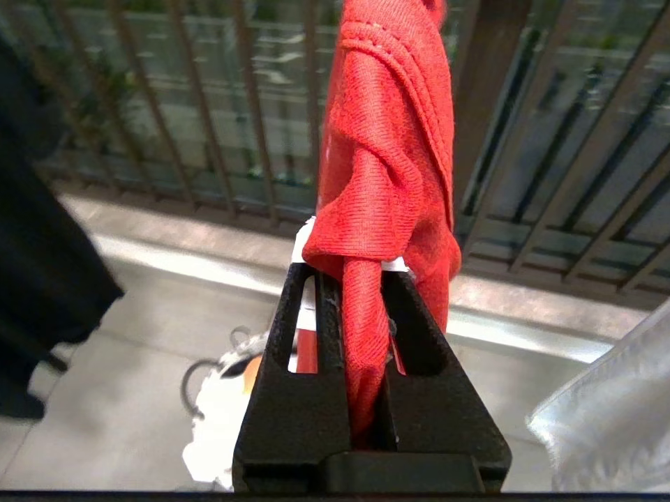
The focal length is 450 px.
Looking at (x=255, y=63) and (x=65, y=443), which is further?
(x=65, y=443)

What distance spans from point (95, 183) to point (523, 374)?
139.7 centimetres

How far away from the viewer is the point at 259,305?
1.514m

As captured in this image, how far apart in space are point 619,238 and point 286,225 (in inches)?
31.66

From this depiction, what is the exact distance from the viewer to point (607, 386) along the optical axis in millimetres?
676

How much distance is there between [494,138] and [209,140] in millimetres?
643

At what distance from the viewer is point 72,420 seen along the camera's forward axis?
131.8cm

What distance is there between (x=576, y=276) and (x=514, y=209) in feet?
0.783

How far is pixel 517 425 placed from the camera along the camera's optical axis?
119.3 cm

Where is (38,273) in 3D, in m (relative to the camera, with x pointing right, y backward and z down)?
(-0.485, -0.702, 0.037)

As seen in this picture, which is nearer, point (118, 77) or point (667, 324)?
point (667, 324)

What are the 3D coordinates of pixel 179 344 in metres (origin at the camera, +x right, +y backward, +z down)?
(-0.512, -1.448, 0.307)

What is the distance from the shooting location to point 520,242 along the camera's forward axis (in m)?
1.101

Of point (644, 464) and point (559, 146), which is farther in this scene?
point (559, 146)

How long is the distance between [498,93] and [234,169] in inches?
25.96

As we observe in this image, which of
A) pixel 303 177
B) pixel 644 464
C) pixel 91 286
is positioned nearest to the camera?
pixel 644 464

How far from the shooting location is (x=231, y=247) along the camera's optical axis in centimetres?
129.7

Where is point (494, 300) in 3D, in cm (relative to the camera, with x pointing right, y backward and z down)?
(38.7, -111.9, 12.2)

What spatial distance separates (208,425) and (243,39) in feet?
2.629

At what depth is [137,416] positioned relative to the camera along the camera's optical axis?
4.329 feet

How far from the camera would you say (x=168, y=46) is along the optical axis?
0.885 metres

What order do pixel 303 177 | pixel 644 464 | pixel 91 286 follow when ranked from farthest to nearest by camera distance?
1. pixel 303 177
2. pixel 91 286
3. pixel 644 464

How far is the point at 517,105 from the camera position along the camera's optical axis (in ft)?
2.690
